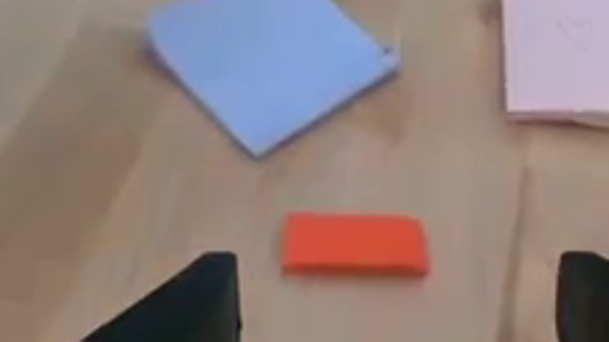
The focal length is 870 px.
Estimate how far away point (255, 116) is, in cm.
33.0
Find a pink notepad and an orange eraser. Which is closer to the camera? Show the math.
Pink notepad: at (594, 30), depth ≈ 36.0 cm
Orange eraser: at (332, 241), depth ≈ 29.5 cm
Comparison: 29.5 < 36.0
Closer to the camera: orange eraser
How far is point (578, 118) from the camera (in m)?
0.339
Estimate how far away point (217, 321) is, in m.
0.090
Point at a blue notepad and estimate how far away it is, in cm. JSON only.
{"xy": [260, 44], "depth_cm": 35.2}
